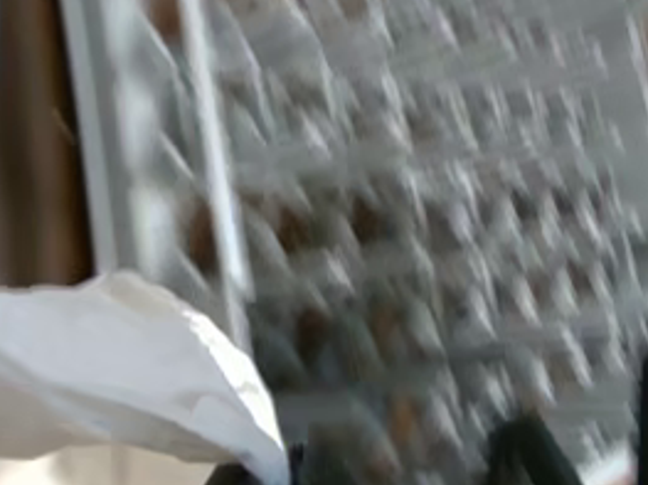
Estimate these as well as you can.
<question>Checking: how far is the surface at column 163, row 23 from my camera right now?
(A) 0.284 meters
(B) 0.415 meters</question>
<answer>(A) 0.284 meters</answer>
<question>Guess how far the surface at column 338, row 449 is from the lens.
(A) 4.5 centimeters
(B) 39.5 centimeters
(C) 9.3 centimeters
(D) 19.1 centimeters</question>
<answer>(B) 39.5 centimeters</answer>
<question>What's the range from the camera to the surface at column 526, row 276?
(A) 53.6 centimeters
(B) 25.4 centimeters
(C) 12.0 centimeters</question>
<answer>(A) 53.6 centimeters</answer>
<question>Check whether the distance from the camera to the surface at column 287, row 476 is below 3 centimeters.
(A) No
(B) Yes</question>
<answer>(A) No</answer>
